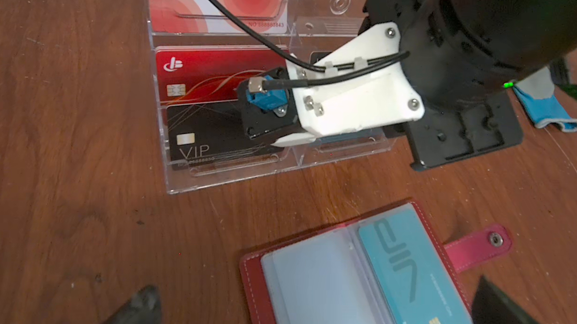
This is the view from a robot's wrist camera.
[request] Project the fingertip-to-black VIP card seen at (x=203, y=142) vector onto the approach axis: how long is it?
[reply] 13.2 cm
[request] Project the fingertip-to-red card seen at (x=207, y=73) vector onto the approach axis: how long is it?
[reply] 13.8 cm
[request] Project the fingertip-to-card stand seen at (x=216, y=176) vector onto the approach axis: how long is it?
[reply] 13.1 cm
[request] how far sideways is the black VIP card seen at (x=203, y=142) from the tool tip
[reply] left 7.9 cm
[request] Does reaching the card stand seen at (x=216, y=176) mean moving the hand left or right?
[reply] left
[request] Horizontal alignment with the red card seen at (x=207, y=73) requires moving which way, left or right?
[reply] left
